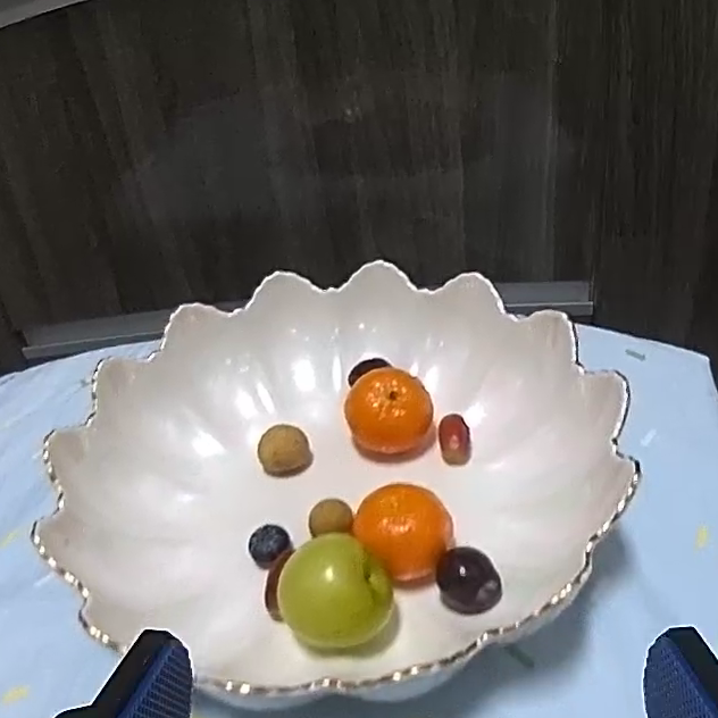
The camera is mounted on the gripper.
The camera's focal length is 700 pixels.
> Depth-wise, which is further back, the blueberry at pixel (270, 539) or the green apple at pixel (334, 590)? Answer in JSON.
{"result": "blueberry"}
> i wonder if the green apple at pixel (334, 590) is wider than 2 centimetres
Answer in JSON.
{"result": true}
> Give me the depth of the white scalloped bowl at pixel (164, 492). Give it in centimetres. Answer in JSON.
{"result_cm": 37}
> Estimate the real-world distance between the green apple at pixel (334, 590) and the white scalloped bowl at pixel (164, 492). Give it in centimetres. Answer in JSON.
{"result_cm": 15}
